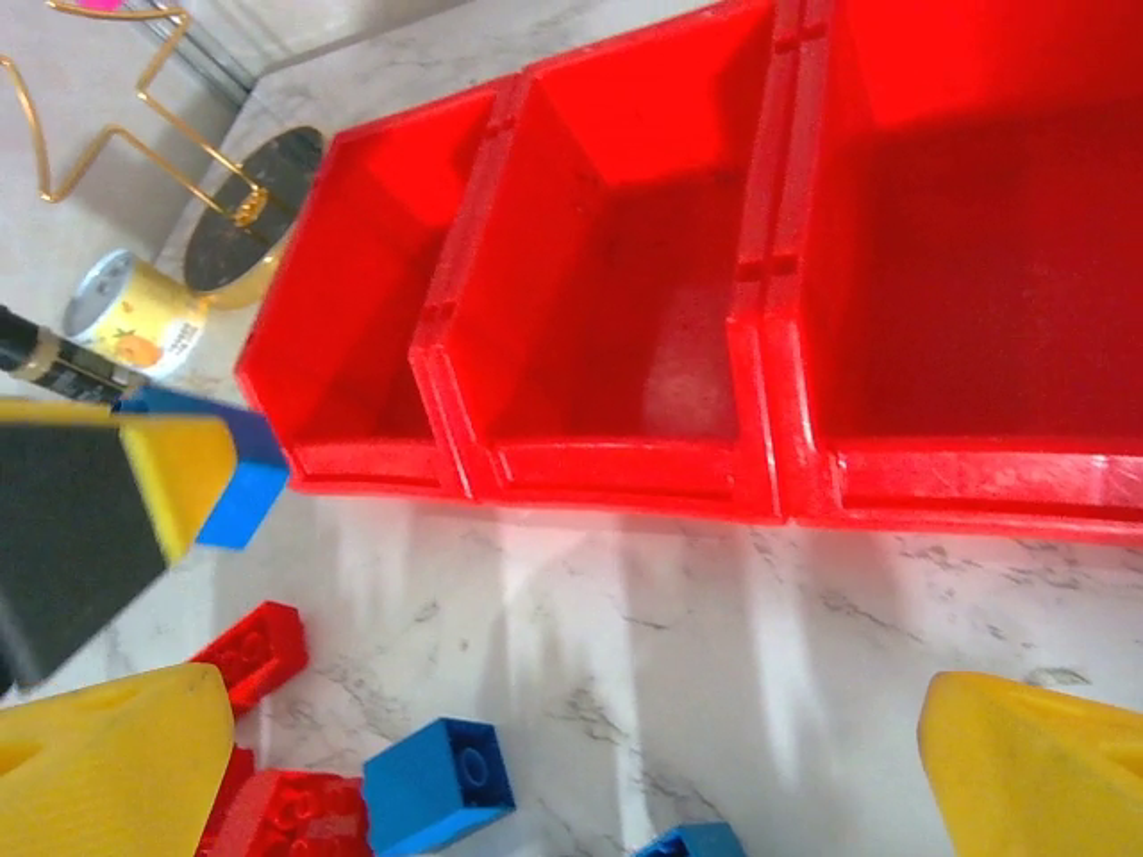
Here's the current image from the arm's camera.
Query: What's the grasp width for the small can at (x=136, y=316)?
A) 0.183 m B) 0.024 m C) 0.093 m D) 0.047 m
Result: C
